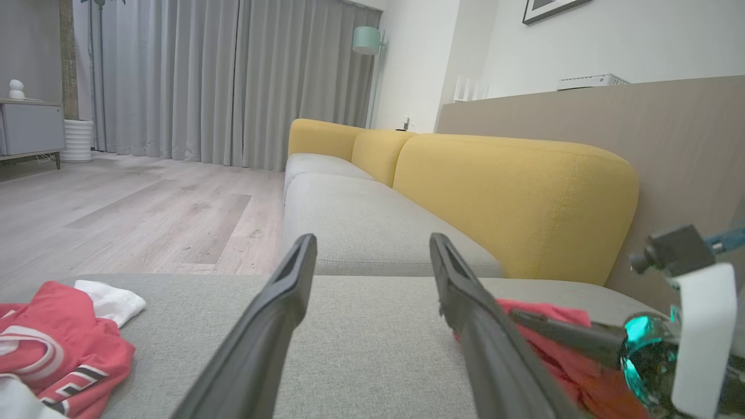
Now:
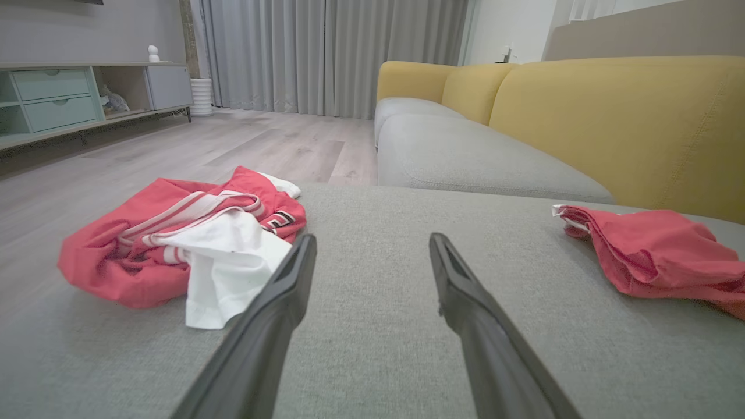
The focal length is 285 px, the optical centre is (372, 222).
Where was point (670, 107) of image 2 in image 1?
[535, 185]
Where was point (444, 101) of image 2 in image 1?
[353, 160]
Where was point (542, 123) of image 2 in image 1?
[437, 189]
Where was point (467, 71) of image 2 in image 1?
[372, 134]
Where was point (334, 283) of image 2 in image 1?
out of view
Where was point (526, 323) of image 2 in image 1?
out of view
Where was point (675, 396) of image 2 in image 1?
out of view
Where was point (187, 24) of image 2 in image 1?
[68, 60]
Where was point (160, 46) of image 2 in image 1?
[30, 81]
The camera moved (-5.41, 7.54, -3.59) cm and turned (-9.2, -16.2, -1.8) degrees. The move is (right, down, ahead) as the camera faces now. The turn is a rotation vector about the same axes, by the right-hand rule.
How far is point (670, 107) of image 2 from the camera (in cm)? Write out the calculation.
Match in image 1: (535, 185)
Lens distortion: too large to triangulate
Depth by eye ≈ 61.9 cm
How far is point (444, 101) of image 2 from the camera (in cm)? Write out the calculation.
Match in image 1: (353, 160)
Lens distortion: small
With the camera's turn undone = (353, 160) rotated by (9.2, 16.2, 1.8) degrees = (439, 108)
Shift in y = 108 − 101 = 7 px, too small to triangulate
Depth by eye ≈ 263.2 cm
